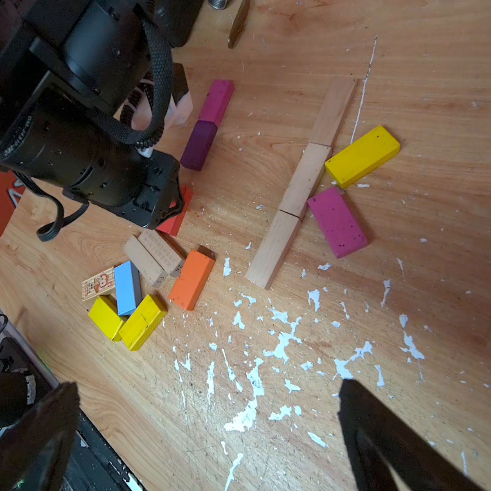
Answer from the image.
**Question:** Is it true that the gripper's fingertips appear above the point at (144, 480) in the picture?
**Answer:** yes

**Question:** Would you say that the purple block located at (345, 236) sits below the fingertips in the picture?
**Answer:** no

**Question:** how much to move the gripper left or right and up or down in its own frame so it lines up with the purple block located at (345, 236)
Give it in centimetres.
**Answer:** 12.3 cm right, 2.3 cm down

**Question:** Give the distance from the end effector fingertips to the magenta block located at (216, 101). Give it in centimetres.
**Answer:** 35.8 cm

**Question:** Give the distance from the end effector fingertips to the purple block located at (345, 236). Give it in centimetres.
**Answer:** 20.8 cm

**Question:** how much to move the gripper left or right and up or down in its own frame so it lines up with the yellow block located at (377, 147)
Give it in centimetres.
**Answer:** 15.9 cm right, 4.4 cm up

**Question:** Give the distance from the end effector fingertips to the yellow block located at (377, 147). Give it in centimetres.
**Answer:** 26.8 cm

